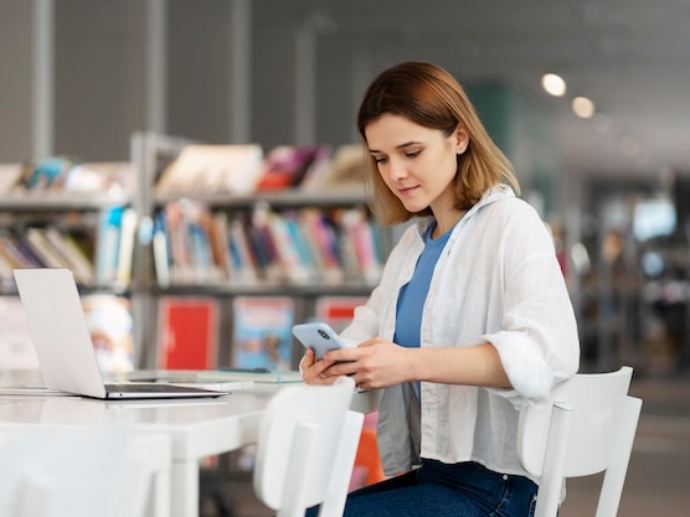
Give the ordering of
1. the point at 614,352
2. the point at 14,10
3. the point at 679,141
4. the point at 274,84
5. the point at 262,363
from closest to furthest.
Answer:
the point at 262,363 → the point at 14,10 → the point at 274,84 → the point at 614,352 → the point at 679,141

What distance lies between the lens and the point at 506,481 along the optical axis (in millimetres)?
2014

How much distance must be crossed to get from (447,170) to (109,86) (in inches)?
282

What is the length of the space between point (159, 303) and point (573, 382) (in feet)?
12.4

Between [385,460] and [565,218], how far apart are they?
939 centimetres

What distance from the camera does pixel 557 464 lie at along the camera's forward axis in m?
1.85

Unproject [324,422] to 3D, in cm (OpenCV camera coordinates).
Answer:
(-3, 22, 163)

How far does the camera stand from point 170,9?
9814 millimetres

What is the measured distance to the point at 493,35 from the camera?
1274cm

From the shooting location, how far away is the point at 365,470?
4515mm

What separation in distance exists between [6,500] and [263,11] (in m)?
10.7

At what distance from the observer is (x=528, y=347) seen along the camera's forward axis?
1885mm

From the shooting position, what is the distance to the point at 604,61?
516 inches

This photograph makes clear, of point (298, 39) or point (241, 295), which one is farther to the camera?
point (298, 39)

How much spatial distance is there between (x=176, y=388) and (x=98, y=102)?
7158 mm

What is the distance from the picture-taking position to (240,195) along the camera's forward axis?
5.41 m

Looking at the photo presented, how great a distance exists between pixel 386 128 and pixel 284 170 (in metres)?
3.30

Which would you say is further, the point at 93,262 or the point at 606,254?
the point at 606,254

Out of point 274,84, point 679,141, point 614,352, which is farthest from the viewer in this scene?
point 679,141

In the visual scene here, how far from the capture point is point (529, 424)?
6.02 ft

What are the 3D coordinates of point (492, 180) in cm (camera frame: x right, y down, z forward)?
(27, -14, 219)

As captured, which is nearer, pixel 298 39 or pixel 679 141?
pixel 298 39

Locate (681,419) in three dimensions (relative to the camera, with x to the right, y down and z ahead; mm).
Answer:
(2613, 1251, 9343)
